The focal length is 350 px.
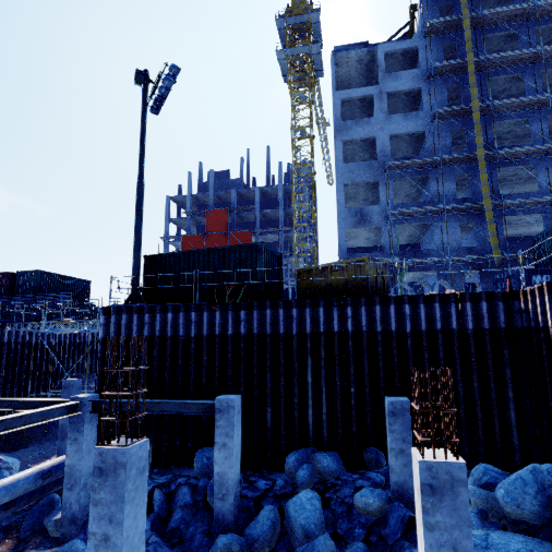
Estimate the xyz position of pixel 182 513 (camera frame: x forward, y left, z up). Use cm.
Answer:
(1042, 280, -718)

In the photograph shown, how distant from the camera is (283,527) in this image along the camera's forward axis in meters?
9.39

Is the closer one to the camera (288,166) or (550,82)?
(550,82)

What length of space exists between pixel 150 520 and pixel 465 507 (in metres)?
10.0

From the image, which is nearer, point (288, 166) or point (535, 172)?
point (535, 172)

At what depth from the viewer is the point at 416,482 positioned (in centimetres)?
485

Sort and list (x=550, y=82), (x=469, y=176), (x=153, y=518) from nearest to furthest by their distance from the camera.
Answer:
(x=153, y=518)
(x=469, y=176)
(x=550, y=82)

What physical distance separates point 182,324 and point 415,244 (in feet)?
93.7

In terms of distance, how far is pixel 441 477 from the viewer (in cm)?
449

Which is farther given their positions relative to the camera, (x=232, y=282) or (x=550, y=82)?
(x=550, y=82)

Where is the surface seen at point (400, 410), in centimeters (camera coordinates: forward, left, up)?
(925, -341, -368)

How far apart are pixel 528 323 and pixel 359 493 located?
7.51 meters

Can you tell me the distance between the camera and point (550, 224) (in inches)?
1012

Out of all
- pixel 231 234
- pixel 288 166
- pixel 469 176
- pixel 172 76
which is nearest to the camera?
pixel 172 76

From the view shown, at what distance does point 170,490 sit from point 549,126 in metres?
37.8

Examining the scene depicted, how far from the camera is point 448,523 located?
14.4 ft

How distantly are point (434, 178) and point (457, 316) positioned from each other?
66.4 feet

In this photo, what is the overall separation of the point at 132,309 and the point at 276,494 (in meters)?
8.91

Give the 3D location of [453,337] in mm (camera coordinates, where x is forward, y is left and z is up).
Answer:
(11499, -6014, -2098)

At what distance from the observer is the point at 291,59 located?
46.6 metres

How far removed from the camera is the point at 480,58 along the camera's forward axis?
27.5m

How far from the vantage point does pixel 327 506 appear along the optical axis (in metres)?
9.71

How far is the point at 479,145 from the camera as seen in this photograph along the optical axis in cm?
2560
